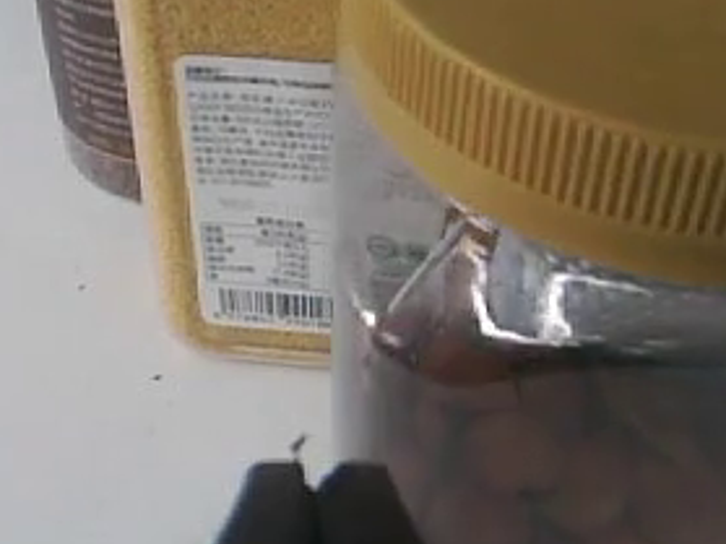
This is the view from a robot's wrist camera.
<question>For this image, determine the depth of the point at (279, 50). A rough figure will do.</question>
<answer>Approximately 24 cm</answer>
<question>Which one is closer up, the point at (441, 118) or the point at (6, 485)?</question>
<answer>The point at (441, 118)</answer>
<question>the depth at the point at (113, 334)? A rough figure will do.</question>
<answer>Approximately 32 cm</answer>
